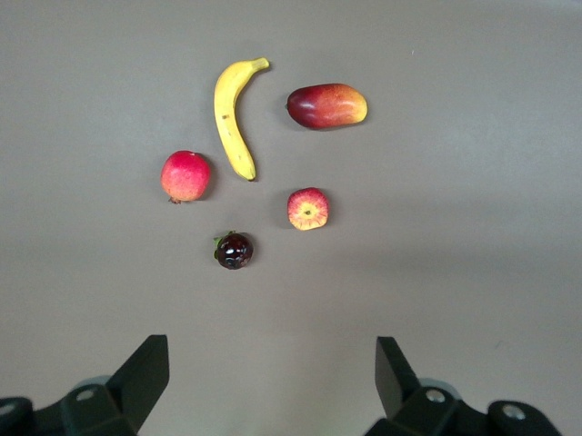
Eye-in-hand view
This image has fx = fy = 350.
> Say the depth of pixel x=332, y=111. (Unit: centimeters) Reply in plain English.
The distance from the camera to pixel x=332, y=111 comes out to 52.4 cm.
> Depth reading at pixel x=321, y=210, in centimeters? Reply in plain English.
The distance from the camera to pixel x=321, y=210 is 53.9 cm.
> whats closer to the camera pixel x=314, y=197 or pixel x=113, y=337
Reply in plain English.
In the depth comparison of pixel x=314, y=197 and pixel x=113, y=337, the closer one is pixel x=314, y=197.
